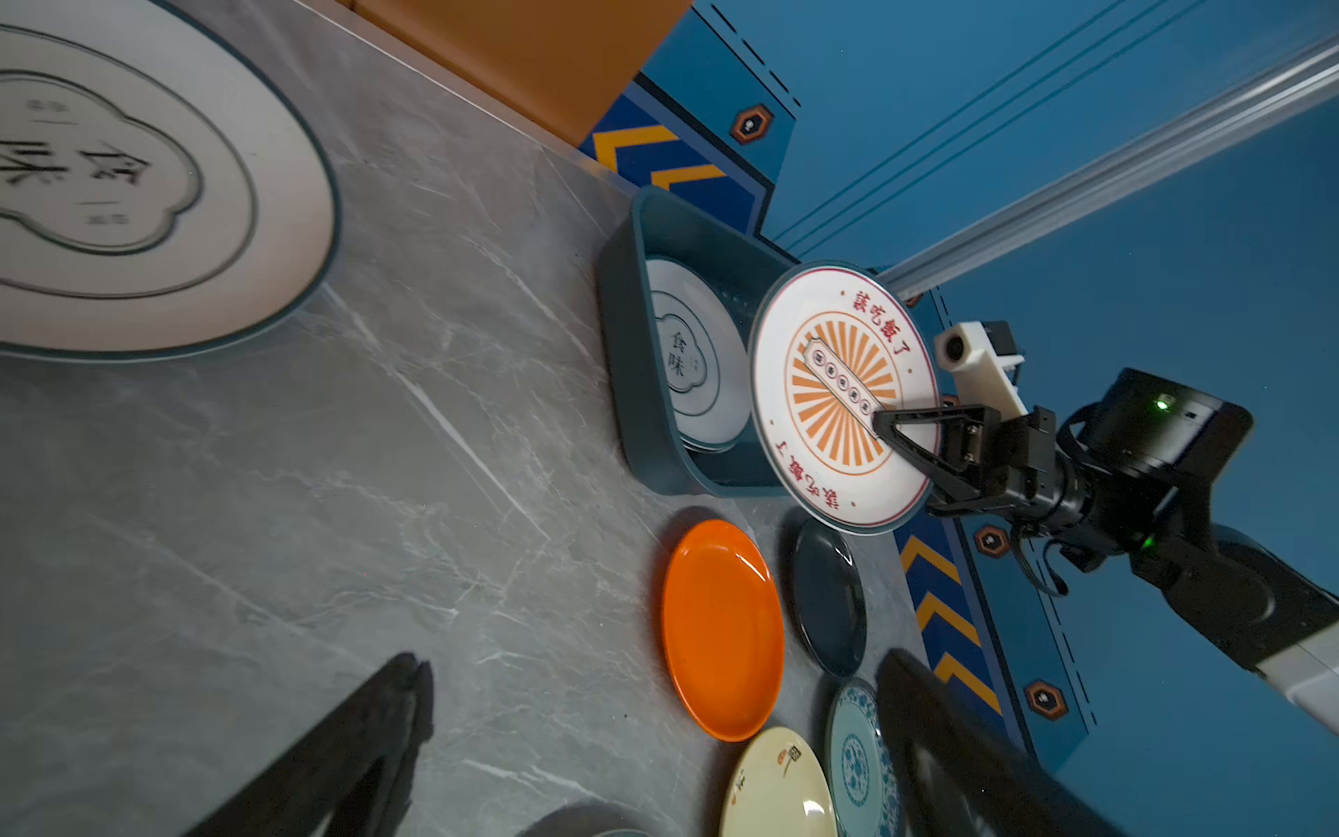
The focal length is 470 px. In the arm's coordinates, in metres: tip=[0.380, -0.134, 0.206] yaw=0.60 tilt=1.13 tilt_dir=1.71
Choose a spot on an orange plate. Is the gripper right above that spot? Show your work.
Orange plate: pixel (722, 626)
Going straight down, the gripper lands at: (362, 677)
Offset right in the picture ≈ 0.262 m
Offset up in the picture ≈ 0.032 m
Picture right, in the arm's axes = (cos(yaw), sin(yaw)) = (cos(0.60), sin(0.60)) = (0.825, 0.565)
Picture up, in the arm's axes = (-sin(yaw), cos(yaw)) = (-0.565, 0.825)
Move = offset right × picture right + offset up × picture up = 0.262 × (0.825, 0.565) + 0.032 × (-0.565, 0.825) = (0.198, 0.174) m
New position = tip + move = (0.380, -0.134) + (0.198, 0.174) = (0.578, 0.040) m
Length of the move = √(0.198² + 0.174²) = 0.264 m
Lined up (within 0.02 m)? 0.264 ≥ 0.02, so no
